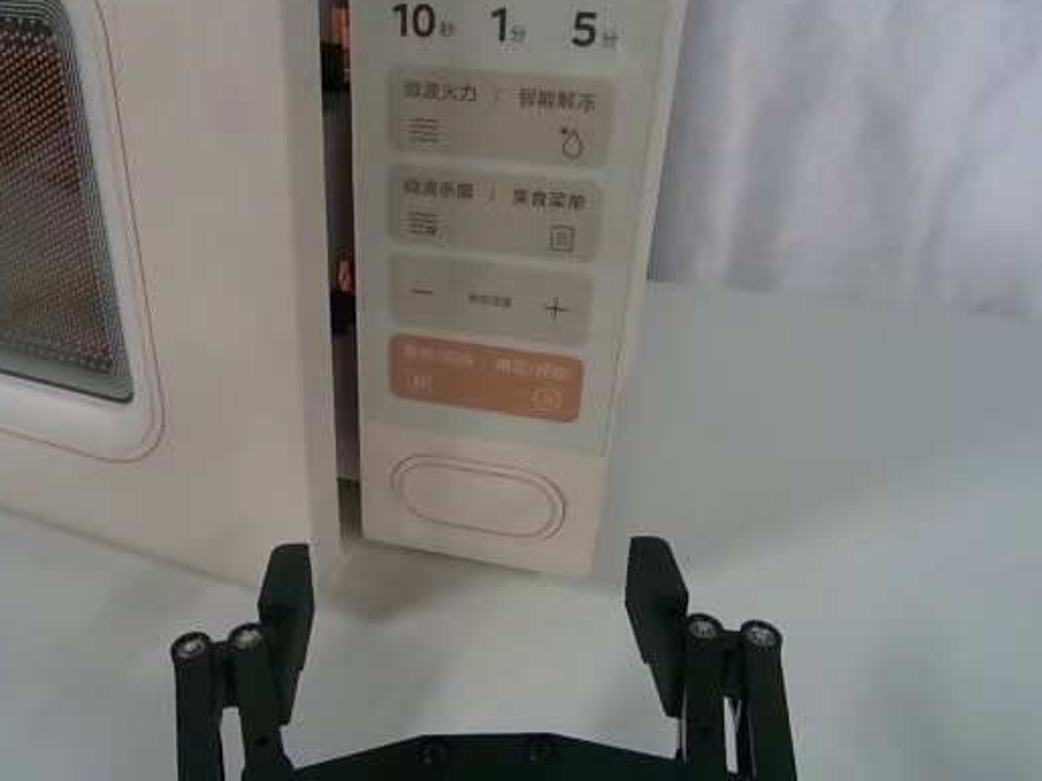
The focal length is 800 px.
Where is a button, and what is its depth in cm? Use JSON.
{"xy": [510, 502], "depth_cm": 25.9}
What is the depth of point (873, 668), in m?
0.256
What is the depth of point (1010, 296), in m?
0.555
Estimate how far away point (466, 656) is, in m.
0.258
